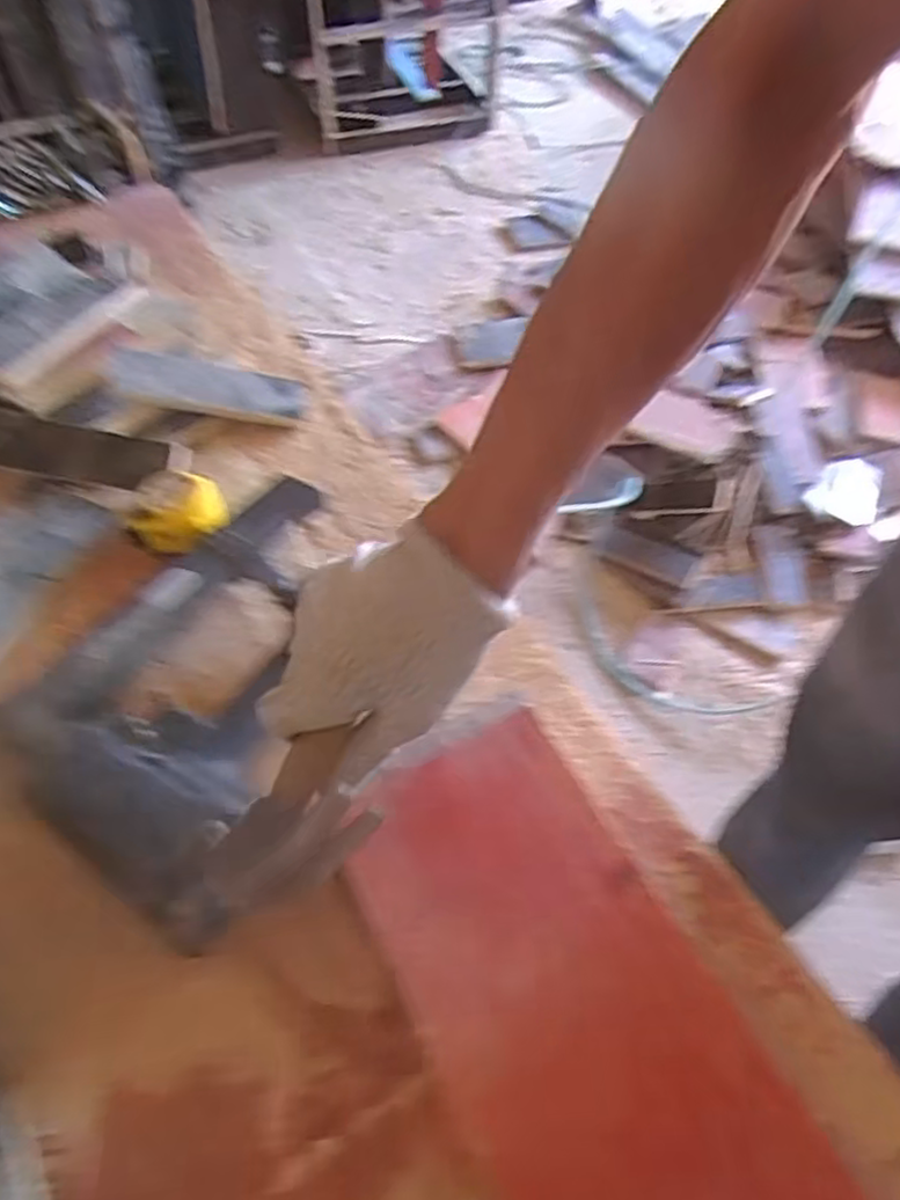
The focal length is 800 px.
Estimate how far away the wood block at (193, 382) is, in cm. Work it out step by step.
Edges: (103, 370), (307, 402)
True size ~ 18.3 cm
Size in pixels = sqrt((307 - 103)**2 + (402 - 370)**2) = 206 px
Distance from the camera = focal length * true size / size in pixels = 800 * 18.3 / 206 = 71.1 cm
